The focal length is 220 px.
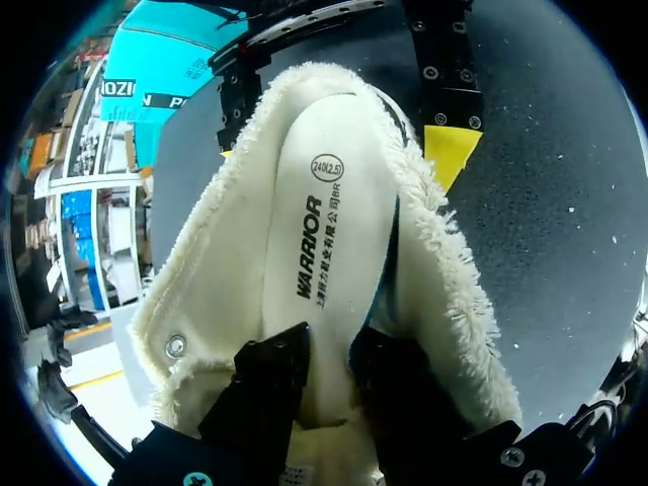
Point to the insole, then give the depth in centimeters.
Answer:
(328, 222), 9.0 centimeters

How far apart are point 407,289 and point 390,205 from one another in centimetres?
3.1

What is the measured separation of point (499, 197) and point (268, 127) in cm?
10.7

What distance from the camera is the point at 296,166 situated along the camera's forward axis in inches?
3.64

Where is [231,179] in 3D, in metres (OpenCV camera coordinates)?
(-0.041, -0.029, 0.079)

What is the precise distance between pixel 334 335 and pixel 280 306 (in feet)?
0.104

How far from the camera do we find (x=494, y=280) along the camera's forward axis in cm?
7.7

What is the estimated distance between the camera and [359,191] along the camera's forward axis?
3.19 inches

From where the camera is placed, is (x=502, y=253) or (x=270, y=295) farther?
(x=270, y=295)

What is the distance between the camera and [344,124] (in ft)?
0.251

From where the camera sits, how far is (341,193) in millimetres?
85

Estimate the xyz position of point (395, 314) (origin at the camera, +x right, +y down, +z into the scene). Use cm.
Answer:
(2.7, 2.8, 8.5)

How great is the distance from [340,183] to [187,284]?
74 mm

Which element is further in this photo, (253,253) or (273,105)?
(253,253)

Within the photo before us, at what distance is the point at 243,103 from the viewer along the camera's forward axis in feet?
0.272

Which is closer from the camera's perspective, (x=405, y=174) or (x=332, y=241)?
(x=405, y=174)

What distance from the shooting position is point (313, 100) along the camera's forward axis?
80 millimetres

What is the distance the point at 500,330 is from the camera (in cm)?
7.6
